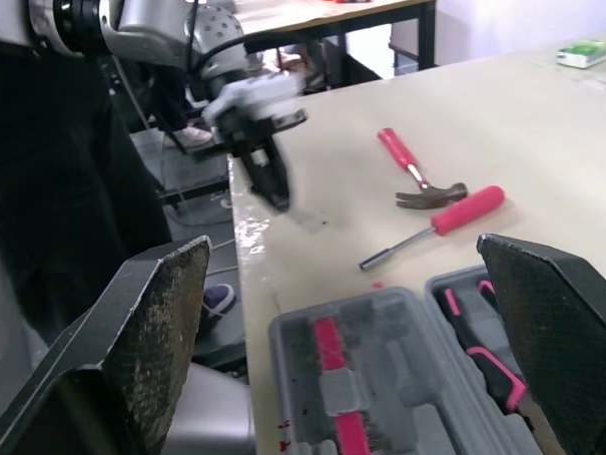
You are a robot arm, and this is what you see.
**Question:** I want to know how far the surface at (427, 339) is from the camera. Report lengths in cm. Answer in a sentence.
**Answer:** Looking through the camera, the surface at (427, 339) is about 27.3 centimeters away.

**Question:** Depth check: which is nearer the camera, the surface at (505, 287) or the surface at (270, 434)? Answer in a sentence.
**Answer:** Checking the surface at (505, 287) against the surface at (270, 434), the one with less depth is the surface at (505, 287).

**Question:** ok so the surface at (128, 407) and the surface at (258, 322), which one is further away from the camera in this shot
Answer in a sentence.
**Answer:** Depth comparison of the surface at (128, 407) and the surface at (258, 322): the farther is the surface at (258, 322).

